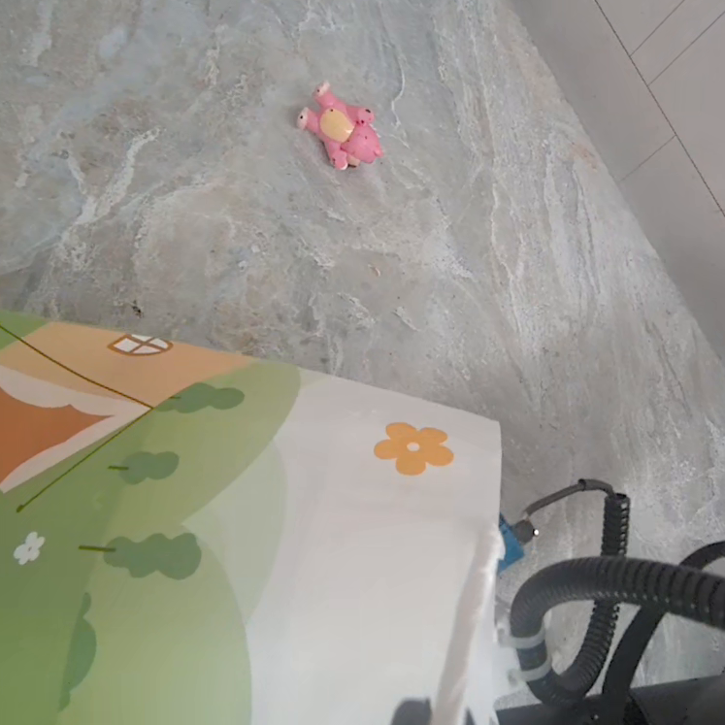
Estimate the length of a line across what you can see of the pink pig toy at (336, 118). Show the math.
True size ~ 6.3 cm
Opposite edges: (315, 93), (371, 160)
Apparent size = sqrt((371 - 315)**2 + (160 - 93)**2) = 87 px
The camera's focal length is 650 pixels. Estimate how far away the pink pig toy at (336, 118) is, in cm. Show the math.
Distance = focal length * true size / apparent size = 650 * 6.3 / 87 = 47.1 cm
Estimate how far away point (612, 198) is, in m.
0.679
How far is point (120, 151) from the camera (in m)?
0.427
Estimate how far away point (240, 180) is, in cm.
46.3
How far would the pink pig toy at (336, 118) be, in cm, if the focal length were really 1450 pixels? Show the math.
Distance = focal length * true size / apparent size = 1450 * 6.3 / 87 = 105.0 cm
